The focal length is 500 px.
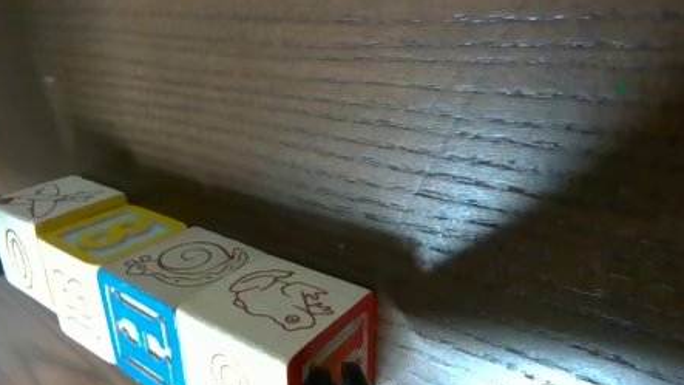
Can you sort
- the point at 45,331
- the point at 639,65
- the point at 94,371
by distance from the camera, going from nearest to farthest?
the point at 639,65, the point at 94,371, the point at 45,331

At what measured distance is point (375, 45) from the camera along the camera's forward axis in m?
0.089

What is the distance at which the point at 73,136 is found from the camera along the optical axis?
160 mm

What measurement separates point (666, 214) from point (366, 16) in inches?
2.20

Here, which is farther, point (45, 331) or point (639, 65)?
point (45, 331)

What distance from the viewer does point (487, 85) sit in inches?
3.16

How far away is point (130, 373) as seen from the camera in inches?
4.70

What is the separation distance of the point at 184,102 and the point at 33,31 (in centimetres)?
7.2

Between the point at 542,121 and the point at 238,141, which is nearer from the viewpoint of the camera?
the point at 542,121

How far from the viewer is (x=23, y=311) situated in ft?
0.798

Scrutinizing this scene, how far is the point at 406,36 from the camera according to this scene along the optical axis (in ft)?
0.280

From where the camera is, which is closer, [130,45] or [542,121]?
[542,121]

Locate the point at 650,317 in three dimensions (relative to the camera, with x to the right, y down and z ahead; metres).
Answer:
(0.047, 0.019, 0.076)

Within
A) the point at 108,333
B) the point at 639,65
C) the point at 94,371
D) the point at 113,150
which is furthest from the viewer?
the point at 94,371

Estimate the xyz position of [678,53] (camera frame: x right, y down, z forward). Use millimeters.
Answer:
(43, -18, 66)

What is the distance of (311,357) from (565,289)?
4.6cm

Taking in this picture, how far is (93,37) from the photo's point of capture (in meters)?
0.137

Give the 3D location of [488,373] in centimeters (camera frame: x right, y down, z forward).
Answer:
(2.8, 3.5, 9.6)

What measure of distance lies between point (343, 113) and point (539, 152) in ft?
0.120

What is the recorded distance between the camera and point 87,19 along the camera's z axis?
137 millimetres

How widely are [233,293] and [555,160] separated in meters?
0.067

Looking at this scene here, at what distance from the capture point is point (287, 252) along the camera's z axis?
0.118 metres
